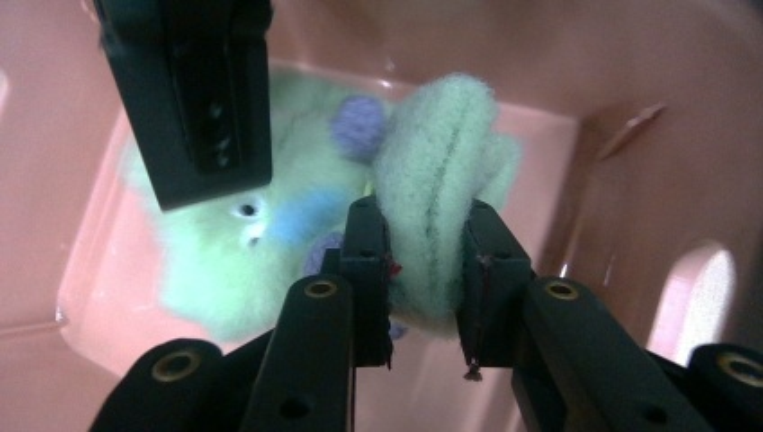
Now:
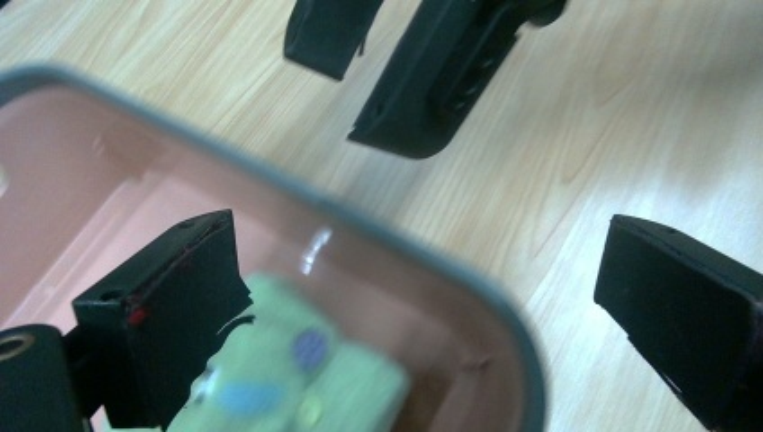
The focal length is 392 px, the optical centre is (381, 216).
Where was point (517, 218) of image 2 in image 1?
out of view
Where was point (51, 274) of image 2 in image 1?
[100, 186]
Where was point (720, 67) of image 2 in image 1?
out of view
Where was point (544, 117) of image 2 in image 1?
out of view
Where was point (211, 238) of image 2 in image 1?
on the gripper
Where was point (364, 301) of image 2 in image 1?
hidden
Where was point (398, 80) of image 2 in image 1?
moved
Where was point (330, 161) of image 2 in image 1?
out of view
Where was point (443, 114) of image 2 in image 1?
moved
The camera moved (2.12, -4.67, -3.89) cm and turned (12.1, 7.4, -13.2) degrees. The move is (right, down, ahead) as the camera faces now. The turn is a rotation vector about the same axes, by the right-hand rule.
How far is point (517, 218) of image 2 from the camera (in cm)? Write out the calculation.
Same point in image 1: out of view, so can't triangulate
Estimated depth ≈ 21.8 cm
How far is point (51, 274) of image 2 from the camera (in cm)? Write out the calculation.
Same point in image 1: (100, 186)
Lens distortion: small
Corrected for the turn = (100, 186) rotated by (-12.1, -7.4, 13.2) degrees = (26, 194)
Shift in y = 194 − 274 = -80 px
Pixels from centre = 194 − 216 = -22 px
Depth = (focal length × move down − pixels from centre × move ahead) / shift = (392 × (-4.67) − (-22) × (-3.89)) / (-80) = (-1830.64 − 85.58) / (-80) = -1916.22 / (-80) = 24.0 cm
